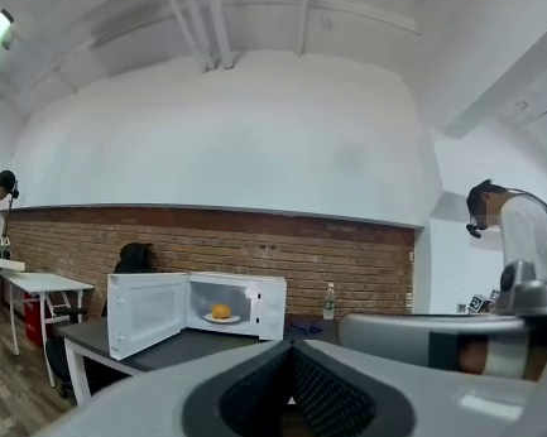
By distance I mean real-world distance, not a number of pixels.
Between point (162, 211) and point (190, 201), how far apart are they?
338 mm

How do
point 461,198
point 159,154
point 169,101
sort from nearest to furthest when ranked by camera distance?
1. point 461,198
2. point 159,154
3. point 169,101

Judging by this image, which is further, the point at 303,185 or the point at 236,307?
the point at 303,185

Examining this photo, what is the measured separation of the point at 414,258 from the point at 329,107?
1.368 meters

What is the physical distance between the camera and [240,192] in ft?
4.154

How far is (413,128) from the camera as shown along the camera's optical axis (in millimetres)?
1389

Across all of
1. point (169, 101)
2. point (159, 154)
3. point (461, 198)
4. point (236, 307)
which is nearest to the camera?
point (236, 307)

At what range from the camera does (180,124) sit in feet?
4.741

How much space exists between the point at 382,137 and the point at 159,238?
6.194 feet

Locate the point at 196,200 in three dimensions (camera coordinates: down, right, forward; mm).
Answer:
(-131, -519, 1272)

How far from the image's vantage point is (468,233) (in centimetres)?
102.8

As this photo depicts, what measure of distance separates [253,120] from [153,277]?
4.176 feet

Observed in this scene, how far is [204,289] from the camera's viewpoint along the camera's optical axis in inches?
33.97

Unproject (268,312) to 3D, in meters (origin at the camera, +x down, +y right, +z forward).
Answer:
(0.374, -0.026, 0.700)

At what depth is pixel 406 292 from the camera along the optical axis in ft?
3.774

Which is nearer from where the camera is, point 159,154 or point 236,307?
point 236,307

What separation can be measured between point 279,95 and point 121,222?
5.434ft

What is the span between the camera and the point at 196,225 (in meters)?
1.369

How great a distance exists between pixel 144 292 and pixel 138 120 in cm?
168.4

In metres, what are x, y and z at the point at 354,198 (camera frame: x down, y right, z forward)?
(-0.143, 0.538, 1.220)

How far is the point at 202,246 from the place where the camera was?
132.5 centimetres

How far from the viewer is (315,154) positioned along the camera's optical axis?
1315 millimetres

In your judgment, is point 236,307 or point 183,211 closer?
point 236,307
